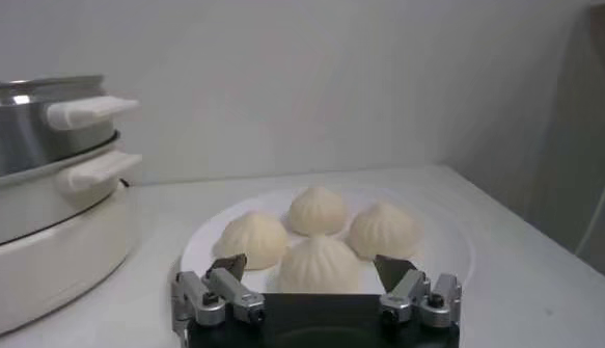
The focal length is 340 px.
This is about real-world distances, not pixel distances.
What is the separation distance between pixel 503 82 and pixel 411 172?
231mm

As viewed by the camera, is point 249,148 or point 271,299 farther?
point 249,148

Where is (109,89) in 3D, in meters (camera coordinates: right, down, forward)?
(-0.356, -0.154, 0.618)

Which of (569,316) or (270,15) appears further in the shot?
(270,15)

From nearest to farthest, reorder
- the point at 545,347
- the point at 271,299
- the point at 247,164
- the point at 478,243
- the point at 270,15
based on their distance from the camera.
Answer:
the point at 271,299
the point at 545,347
the point at 478,243
the point at 270,15
the point at 247,164

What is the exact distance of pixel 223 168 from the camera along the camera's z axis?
2.196 feet

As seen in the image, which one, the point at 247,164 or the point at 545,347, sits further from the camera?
the point at 247,164

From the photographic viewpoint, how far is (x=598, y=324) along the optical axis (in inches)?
11.51

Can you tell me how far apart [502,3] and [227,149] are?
0.546 meters

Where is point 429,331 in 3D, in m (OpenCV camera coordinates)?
(0.053, 0.066, 0.140)

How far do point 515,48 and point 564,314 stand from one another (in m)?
0.485

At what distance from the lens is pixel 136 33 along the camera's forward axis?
59.3 cm

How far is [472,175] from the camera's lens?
0.695 meters

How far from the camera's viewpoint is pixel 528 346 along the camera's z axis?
272 mm

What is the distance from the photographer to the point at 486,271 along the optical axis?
367 mm

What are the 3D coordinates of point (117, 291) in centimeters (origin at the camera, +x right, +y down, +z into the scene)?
(-19.8, 12.6, 35.5)

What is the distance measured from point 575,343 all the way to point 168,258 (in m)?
0.411

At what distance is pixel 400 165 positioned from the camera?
2.239 feet

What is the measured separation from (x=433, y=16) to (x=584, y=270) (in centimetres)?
44.1

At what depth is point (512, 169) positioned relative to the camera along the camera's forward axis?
2.274 ft

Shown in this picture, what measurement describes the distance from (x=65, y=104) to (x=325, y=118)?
432mm

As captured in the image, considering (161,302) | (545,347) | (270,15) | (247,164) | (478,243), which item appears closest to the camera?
(545,347)

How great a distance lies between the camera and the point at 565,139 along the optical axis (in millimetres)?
674
